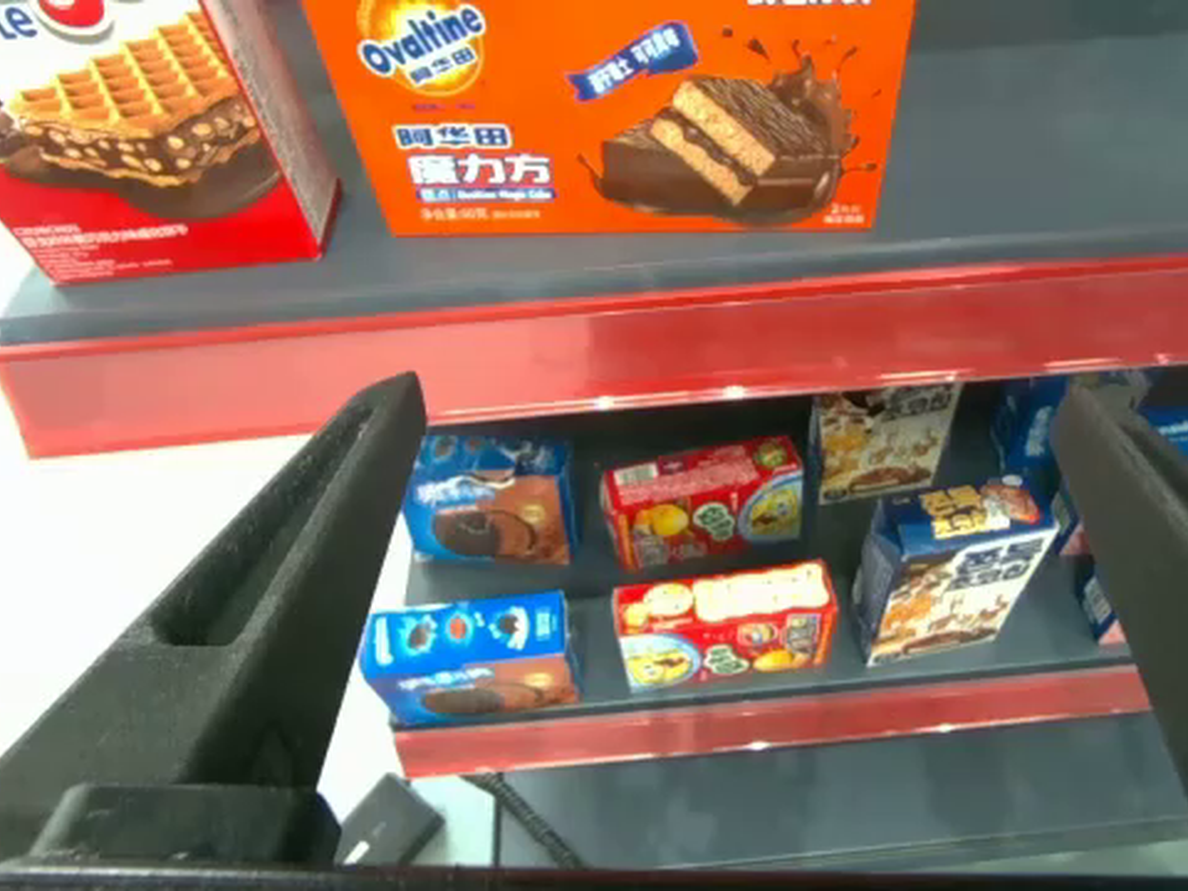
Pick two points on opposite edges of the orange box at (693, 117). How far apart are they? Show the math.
Physical size ≈ 16.8 cm
Edge pixels: (347, 117), (892, 117)
Apparent size = 892 − 347 = 545 px
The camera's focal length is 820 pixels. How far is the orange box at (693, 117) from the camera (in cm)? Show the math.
Depth = focal length × physical size / apparent size = 820 × 16.8 / 545 = 25.3 cm
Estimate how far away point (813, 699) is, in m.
0.588
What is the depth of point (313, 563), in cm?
9.0
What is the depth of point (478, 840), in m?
1.022
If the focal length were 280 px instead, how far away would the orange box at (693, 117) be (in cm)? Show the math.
Depth = focal length × physical size / apparent size = 280 × 16.8 / 545 = 8.6 cm
